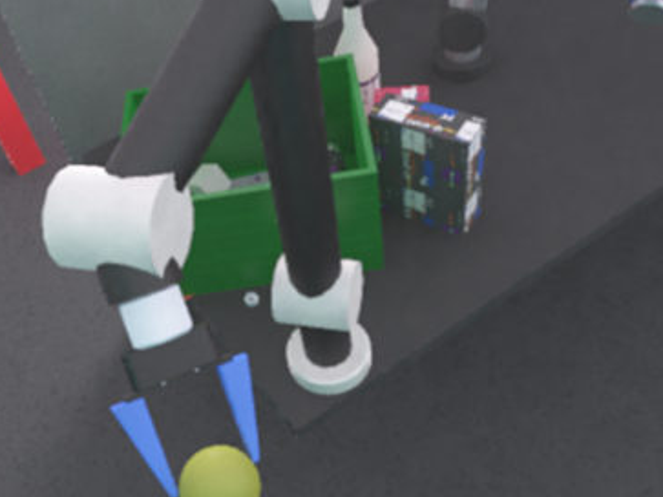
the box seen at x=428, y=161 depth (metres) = 1.26
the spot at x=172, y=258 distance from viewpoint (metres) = 0.70
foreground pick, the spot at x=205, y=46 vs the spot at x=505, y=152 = spot at x=205, y=46
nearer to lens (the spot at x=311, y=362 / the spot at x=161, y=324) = spot at x=161, y=324
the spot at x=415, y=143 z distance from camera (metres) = 1.25
